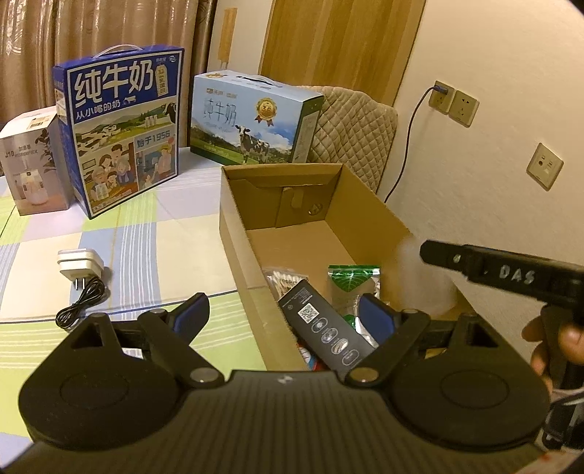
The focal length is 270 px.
What's the depth of the spot at (97, 287) in this frame? -> 0.307 m.
What's the depth of the spot at (59, 138) in this frame? -> 0.338 m.
What's the depth of the spot at (344, 45) in this frame? -> 0.628 m.
What's the depth of the spot at (114, 404) in this frame? -> 0.043 m.
What's the depth of the spot at (332, 383) in this frame? -> 0.058 m.
What's the depth of the spot at (274, 302) in this frame? -> 0.223 m.
